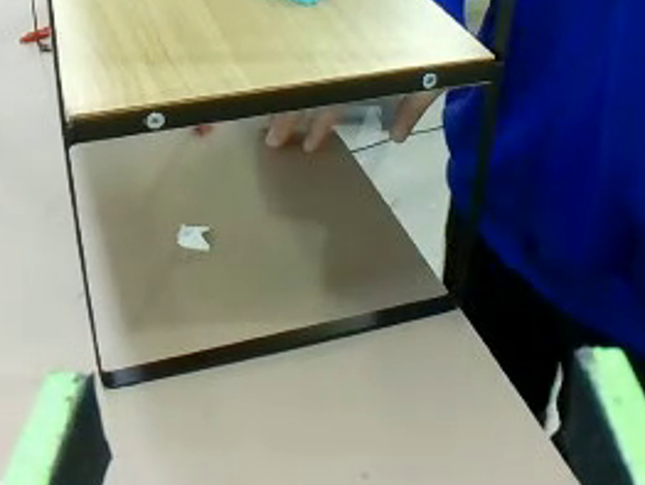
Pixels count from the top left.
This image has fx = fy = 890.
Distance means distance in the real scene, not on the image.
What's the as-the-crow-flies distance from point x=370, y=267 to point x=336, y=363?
Around 8.5 centimetres, point to point.
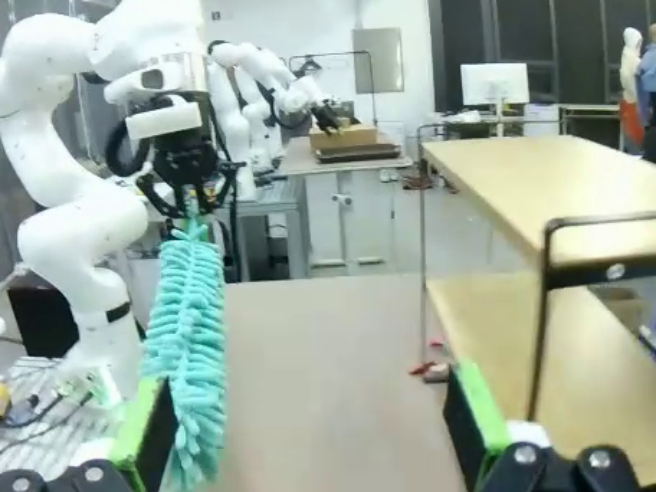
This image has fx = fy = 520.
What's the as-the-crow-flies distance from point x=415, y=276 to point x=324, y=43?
Around 546.3 centimetres, point to point.
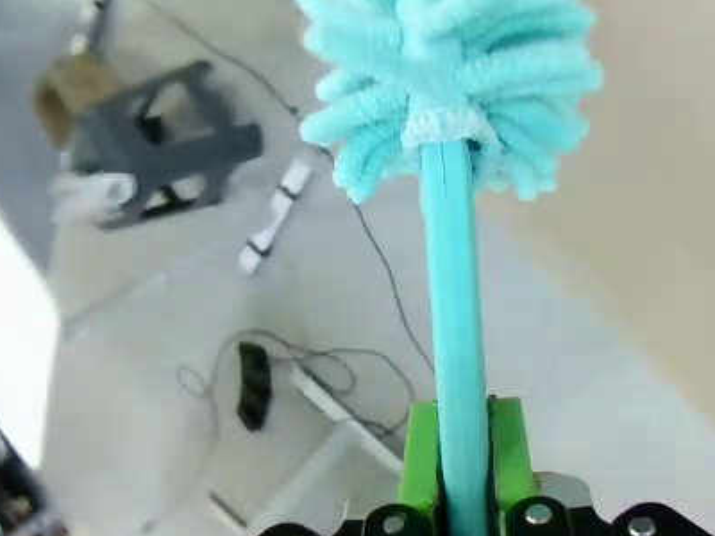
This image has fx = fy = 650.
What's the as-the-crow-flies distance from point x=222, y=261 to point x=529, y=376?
Around 101.1 centimetres, point to point.
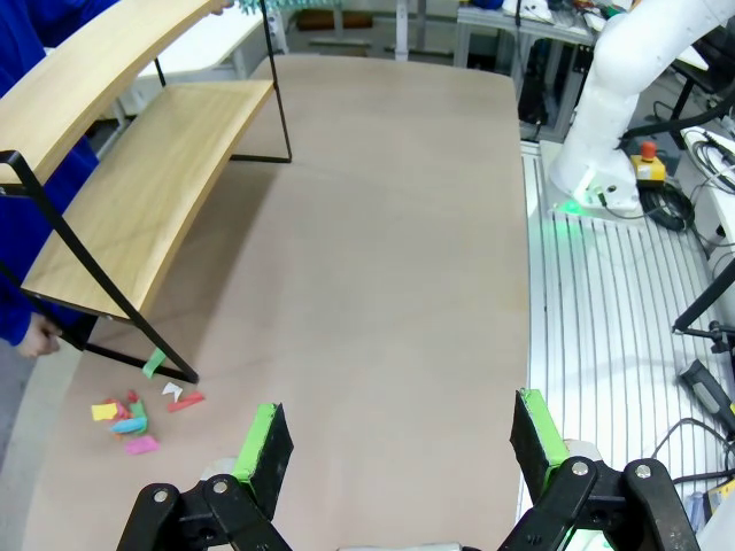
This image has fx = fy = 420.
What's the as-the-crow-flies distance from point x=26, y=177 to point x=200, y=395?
Around 34.2 centimetres, point to point.
